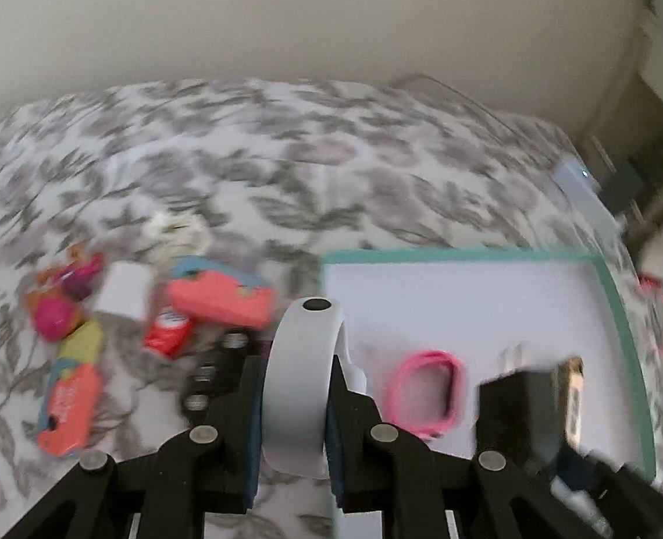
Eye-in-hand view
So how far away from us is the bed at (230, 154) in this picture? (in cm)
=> 33.3 cm
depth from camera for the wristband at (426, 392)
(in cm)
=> 23.3 cm
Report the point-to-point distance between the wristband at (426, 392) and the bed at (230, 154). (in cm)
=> 27.8 cm
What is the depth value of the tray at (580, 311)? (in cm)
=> 28.5 cm
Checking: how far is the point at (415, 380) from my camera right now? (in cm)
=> 23.7 cm
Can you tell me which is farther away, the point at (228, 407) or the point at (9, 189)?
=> the point at (9, 189)
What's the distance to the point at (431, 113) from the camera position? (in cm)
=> 41.6 cm
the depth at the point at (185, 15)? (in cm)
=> 35.8 cm
